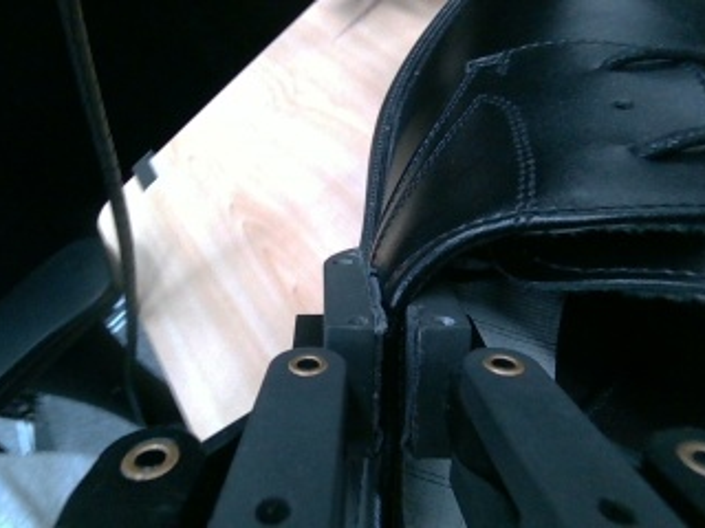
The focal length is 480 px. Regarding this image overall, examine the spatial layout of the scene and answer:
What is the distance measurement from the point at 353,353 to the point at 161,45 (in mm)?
1190

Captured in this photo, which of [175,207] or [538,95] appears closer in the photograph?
[538,95]

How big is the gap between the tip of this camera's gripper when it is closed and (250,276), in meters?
0.291

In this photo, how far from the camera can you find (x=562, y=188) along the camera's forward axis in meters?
0.085

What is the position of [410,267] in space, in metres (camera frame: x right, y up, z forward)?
(0.011, -0.001, 0.091)

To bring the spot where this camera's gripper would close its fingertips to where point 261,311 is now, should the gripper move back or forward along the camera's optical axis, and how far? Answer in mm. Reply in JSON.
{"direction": "forward", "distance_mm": 257}

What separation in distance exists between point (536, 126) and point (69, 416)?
1.616m

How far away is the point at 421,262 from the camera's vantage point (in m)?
0.089

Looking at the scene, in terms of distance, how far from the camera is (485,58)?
0.126m

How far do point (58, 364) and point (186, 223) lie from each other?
173 millimetres

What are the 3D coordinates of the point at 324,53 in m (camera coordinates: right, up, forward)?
(-0.027, 0.207, 0.469)

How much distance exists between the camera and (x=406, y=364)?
0.085 metres

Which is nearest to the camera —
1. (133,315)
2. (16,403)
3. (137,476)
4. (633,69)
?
(137,476)

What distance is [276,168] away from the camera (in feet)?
1.407

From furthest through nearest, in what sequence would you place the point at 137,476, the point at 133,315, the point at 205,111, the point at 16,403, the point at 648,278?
the point at 16,403 > the point at 205,111 > the point at 133,315 > the point at 648,278 > the point at 137,476

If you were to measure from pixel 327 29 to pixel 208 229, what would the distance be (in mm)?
239

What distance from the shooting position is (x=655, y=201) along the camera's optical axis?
8.3 cm

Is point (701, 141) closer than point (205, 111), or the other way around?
point (701, 141)

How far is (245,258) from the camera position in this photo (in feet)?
1.310

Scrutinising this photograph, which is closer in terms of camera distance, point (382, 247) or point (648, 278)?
point (648, 278)

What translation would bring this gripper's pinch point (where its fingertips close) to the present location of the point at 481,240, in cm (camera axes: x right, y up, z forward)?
(1.7, 1.0, -2.7)

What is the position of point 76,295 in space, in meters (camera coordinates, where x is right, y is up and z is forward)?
(-0.233, -0.027, 0.395)

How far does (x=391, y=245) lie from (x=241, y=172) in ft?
1.212

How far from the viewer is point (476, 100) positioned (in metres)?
0.113

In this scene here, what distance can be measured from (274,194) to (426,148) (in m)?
0.314

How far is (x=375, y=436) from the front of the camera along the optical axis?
8.4cm

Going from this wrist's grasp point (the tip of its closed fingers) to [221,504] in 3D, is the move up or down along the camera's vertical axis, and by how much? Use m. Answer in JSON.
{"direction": "down", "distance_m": 0.018}
